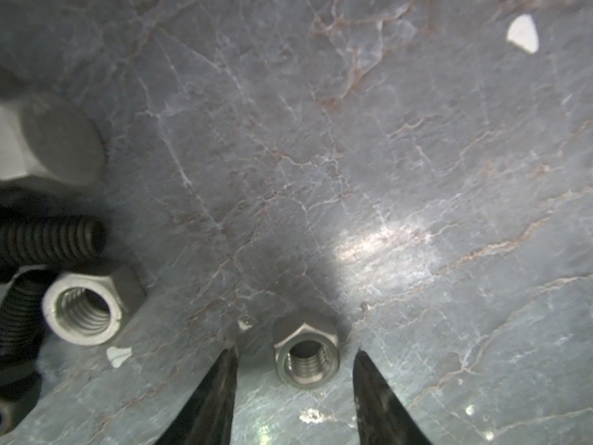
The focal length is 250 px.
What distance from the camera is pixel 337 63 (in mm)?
78

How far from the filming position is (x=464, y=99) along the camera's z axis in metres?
0.085

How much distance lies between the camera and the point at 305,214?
8.9 cm

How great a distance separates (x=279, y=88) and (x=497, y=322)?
0.415ft

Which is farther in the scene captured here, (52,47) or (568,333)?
(568,333)

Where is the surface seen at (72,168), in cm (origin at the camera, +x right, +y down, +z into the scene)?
(-6.0, -1.4, 6.5)

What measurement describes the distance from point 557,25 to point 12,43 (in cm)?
16.7

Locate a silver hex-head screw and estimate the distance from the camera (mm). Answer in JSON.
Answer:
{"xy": [35, 142], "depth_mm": 57}

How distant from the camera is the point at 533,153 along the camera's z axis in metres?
0.092

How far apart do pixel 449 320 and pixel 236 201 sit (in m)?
0.099

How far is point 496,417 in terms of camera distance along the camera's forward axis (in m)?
0.123

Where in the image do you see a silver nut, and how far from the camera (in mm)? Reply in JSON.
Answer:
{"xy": [305, 359], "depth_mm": 97}

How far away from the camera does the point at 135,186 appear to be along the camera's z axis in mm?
81

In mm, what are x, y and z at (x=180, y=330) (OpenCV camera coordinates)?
(-45, 39, 95)

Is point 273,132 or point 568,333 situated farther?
point 568,333

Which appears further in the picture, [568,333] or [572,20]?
[568,333]

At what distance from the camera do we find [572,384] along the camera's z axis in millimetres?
123

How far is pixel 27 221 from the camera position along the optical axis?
0.069 m
